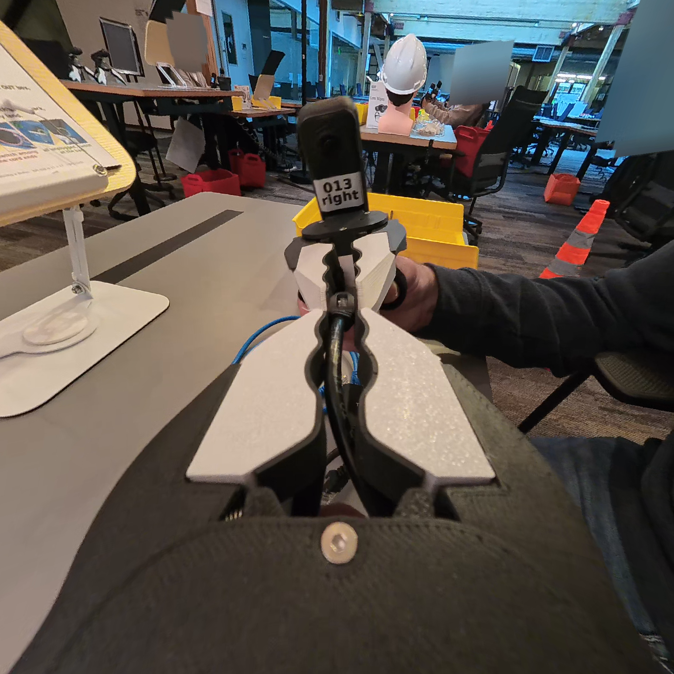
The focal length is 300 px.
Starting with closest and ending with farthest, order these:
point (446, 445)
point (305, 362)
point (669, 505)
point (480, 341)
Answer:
point (446, 445)
point (305, 362)
point (669, 505)
point (480, 341)

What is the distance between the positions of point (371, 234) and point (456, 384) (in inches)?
6.46

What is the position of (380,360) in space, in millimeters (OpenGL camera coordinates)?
(14, -8, -94)

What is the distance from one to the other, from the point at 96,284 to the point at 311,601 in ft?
1.884

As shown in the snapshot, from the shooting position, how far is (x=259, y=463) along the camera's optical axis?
0.065m

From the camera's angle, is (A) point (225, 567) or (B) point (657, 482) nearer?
(A) point (225, 567)

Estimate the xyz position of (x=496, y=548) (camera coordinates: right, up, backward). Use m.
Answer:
(0.026, -0.034, -0.048)

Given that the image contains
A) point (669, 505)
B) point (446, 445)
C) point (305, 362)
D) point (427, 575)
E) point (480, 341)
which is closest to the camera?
point (427, 575)

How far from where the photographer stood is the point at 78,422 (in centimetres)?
29.3

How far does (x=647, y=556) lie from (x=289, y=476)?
0.332m

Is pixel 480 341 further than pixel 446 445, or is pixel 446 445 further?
pixel 480 341

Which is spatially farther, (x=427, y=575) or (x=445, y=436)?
(x=445, y=436)

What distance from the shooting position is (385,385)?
0.085 m

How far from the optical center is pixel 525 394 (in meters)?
1.270

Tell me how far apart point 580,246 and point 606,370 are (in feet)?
3.812

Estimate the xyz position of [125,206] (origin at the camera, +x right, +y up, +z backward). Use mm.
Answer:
(-1859, 1150, -2671)

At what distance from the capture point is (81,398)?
31.4cm

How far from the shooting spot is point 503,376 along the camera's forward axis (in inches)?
53.07

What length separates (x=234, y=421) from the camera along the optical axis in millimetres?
75

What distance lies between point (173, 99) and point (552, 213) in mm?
3836

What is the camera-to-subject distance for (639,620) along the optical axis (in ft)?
0.685

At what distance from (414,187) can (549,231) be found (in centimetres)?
140.6

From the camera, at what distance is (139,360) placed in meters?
0.359
